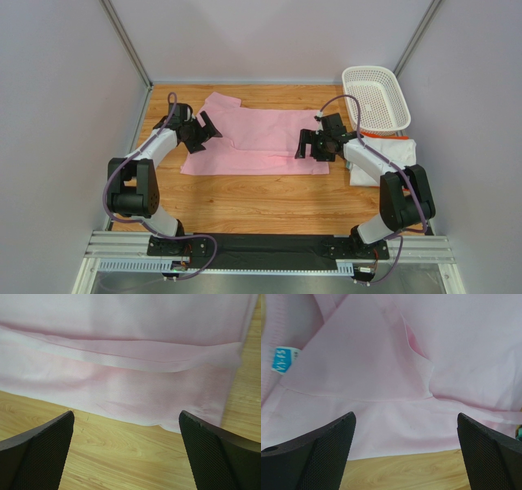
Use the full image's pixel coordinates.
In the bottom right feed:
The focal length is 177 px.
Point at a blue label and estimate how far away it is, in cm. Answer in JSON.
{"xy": [282, 359], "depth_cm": 15.4}
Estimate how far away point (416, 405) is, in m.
0.271
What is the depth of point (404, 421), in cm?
27.1
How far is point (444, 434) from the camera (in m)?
0.345
